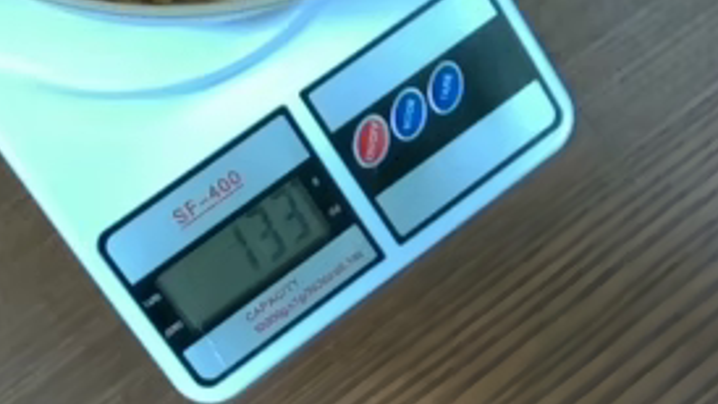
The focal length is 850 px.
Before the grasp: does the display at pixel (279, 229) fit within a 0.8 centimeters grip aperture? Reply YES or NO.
NO
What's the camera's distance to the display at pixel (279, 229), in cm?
25.3 centimeters
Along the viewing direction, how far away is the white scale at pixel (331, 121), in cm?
25.3 centimeters
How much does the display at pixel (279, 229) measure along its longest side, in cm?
5.0 centimeters
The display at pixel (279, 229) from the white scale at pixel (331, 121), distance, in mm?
35 millimeters
